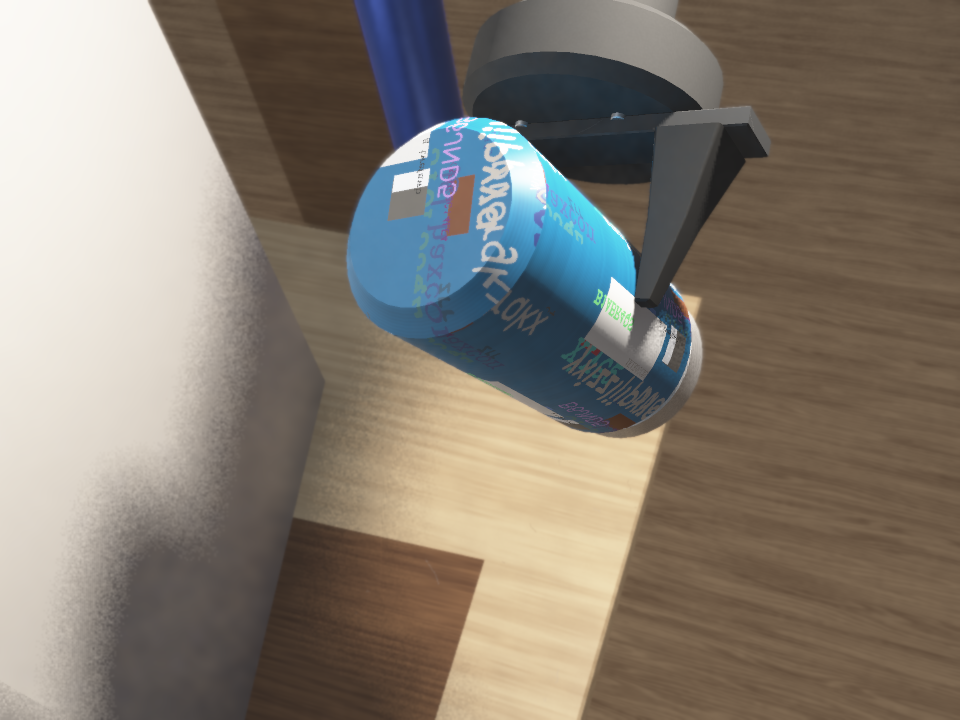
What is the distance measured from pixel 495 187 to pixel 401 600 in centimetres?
45.1

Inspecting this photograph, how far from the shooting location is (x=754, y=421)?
1.74 m

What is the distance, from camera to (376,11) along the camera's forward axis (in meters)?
0.53

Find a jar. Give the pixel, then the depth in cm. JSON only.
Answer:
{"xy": [518, 282], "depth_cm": 22.7}

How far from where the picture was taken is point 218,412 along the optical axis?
559 mm

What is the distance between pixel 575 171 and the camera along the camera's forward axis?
1.084ft

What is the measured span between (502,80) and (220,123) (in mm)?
2350

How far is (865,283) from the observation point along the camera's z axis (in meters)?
1.89

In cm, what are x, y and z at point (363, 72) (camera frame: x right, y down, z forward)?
(-21.5, -53.0, 175.4)

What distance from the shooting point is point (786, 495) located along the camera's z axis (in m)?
1.65

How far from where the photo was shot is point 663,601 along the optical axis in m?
1.56

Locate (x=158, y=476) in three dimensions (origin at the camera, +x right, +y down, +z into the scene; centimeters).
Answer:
(-16.5, 6.0, 49.0)

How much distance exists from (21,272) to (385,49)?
25.5cm

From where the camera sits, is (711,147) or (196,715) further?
(196,715)

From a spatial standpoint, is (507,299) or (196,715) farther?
(196,715)

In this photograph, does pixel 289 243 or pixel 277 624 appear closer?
pixel 277 624

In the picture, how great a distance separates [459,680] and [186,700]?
16.5 centimetres

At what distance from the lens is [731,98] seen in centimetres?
225.9
